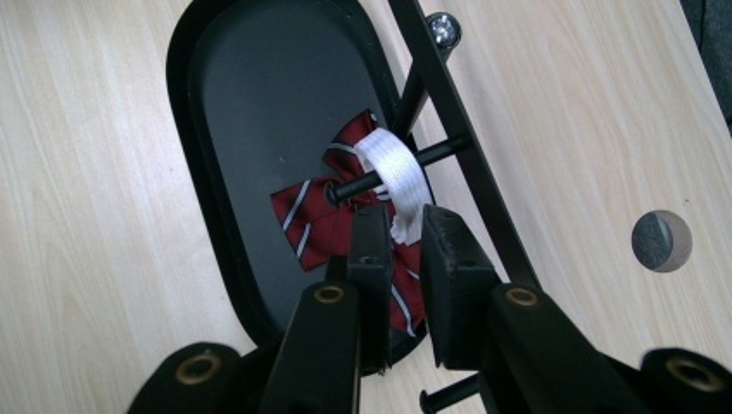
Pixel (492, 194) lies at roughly 9.8 cm from the camera.
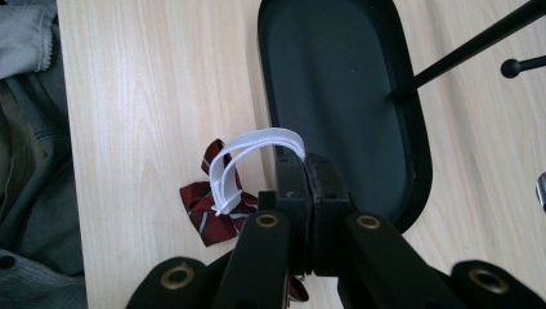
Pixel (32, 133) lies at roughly 35.1 cm from the camera.
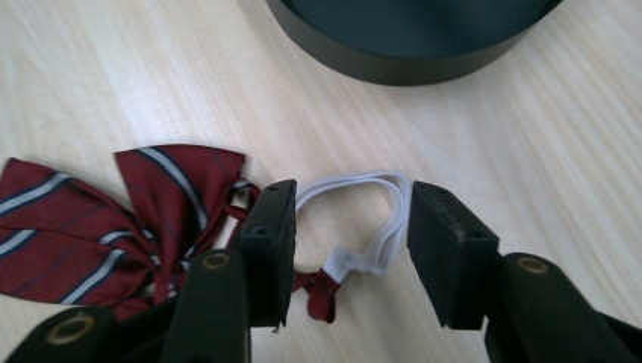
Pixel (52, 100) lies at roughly 16.5 cm from the camera.
